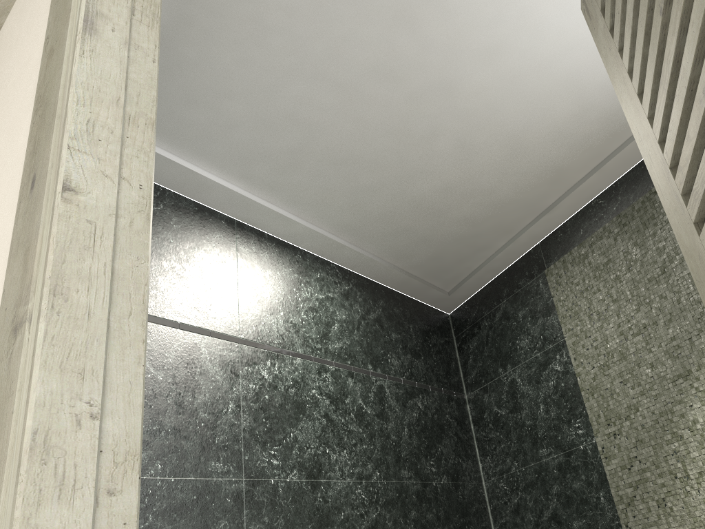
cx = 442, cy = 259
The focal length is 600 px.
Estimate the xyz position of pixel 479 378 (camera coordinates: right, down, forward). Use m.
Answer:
(0.24, 0.78, 3.97)

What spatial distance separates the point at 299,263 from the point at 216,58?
1277 mm

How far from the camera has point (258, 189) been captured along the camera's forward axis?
270 cm

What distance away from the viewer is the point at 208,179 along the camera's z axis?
99.7 inches

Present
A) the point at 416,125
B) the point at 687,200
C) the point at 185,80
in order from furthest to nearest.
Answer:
the point at 416,125 > the point at 185,80 > the point at 687,200

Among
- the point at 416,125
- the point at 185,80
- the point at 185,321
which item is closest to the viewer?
the point at 185,80

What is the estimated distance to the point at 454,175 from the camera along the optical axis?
9.45ft

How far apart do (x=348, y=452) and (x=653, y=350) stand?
152cm

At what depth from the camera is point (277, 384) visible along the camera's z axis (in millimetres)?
2629

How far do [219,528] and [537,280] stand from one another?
2.15m

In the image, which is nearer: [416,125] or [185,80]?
[185,80]

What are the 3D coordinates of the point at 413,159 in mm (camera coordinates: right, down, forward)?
(-132, -454, 2715)

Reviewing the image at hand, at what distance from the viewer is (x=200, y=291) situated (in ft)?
8.09

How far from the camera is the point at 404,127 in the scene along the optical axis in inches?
98.8

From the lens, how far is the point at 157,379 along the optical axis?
2.14 meters

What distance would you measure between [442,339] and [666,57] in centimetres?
321

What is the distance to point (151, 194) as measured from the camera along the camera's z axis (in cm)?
104

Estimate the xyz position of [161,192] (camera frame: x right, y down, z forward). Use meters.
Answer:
(-1.17, -0.28, 2.50)

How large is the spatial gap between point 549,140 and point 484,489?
2.26m

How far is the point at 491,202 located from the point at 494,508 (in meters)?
1.91

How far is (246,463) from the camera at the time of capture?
2.33 m
